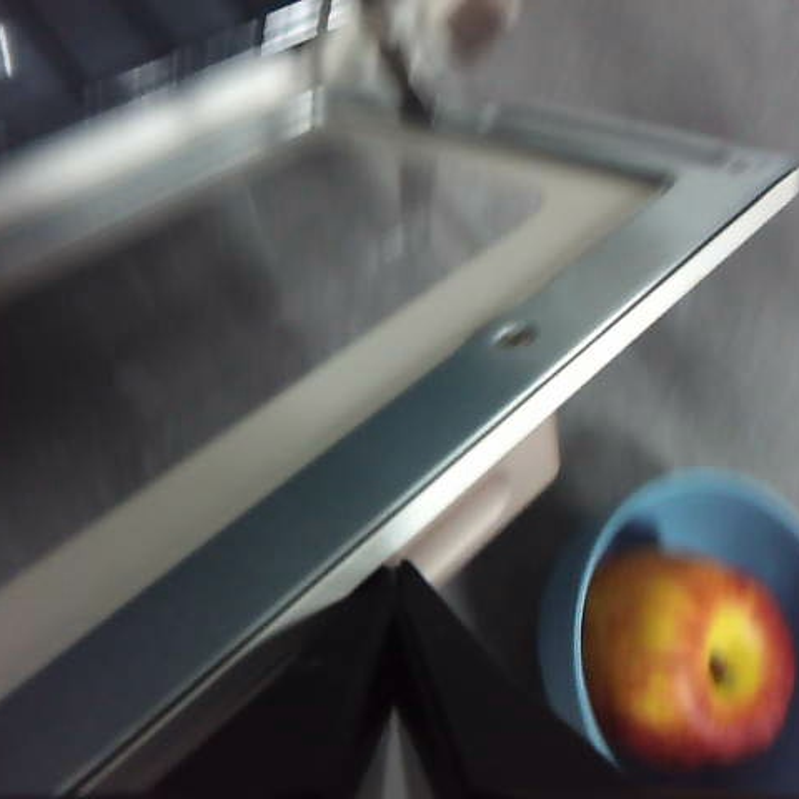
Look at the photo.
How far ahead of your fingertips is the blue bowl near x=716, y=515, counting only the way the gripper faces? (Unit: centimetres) roughly 15.7 centimetres
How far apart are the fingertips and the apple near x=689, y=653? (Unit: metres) roughly 0.179 metres
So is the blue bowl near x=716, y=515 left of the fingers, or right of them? right
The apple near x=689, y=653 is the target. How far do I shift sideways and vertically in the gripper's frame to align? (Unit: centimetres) 10.0 centimetres to the right, 10.1 centimetres down
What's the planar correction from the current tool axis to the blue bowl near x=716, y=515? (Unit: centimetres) 12.5 centimetres to the right, 7.5 centimetres down
